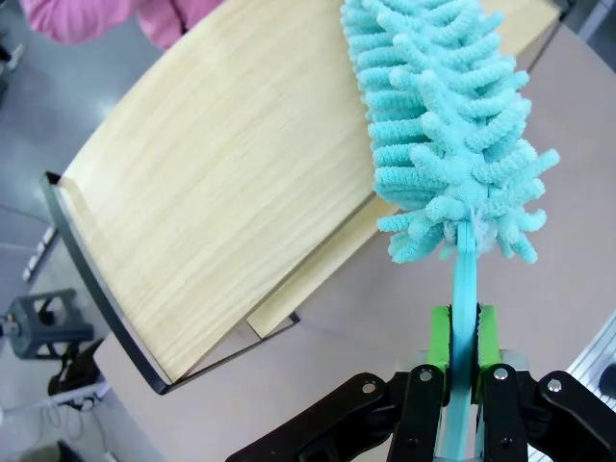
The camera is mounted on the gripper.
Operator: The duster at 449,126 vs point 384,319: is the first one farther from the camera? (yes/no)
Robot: No
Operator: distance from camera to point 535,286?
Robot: About 54.2 cm
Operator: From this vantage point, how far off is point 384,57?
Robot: About 15.4 cm
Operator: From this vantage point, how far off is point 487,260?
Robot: About 54.1 cm
